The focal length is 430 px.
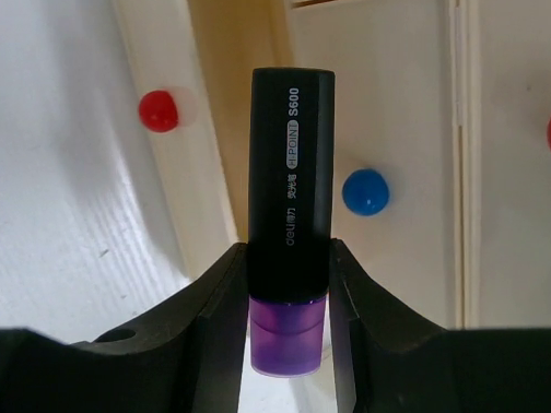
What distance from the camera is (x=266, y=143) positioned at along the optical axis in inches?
4.88

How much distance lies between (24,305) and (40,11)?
14.2cm

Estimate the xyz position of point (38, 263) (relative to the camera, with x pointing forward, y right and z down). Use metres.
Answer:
(0.224, -0.118, 0.029)

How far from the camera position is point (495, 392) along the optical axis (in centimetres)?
3.0

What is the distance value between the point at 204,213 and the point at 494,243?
0.13m

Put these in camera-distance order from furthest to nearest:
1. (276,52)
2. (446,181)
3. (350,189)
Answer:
1. (276,52)
2. (350,189)
3. (446,181)

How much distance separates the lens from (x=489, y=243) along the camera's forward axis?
0.14 meters

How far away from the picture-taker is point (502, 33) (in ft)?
0.35

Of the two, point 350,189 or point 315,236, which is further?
point 350,189

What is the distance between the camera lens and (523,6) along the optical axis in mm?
101

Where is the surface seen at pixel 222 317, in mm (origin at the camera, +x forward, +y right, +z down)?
(90, -11, 23)

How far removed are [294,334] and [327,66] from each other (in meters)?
0.10

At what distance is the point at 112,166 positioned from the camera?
232mm

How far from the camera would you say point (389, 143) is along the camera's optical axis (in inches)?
6.21

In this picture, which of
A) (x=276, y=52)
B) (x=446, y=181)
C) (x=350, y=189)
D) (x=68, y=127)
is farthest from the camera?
(x=276, y=52)

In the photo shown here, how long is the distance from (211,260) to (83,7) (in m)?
0.14

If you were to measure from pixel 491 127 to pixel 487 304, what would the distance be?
0.213 ft

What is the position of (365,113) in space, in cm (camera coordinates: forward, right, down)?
(16.2, 3.4, -3.6)

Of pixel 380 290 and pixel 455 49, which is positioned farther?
pixel 455 49

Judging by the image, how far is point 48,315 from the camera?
0.23 m

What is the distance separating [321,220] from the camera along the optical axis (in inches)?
5.12

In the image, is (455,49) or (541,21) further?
(455,49)
